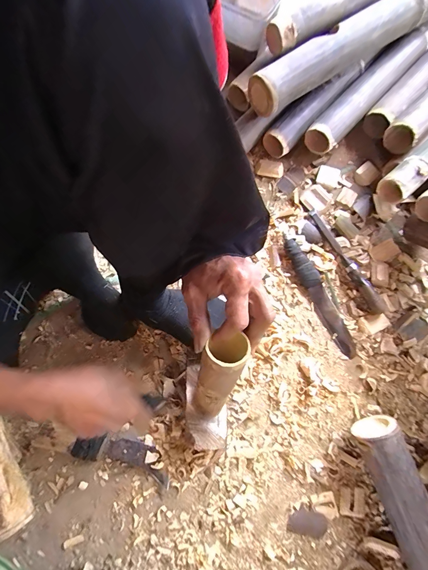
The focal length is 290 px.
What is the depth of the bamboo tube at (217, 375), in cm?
39.3
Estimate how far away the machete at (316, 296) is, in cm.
56.8
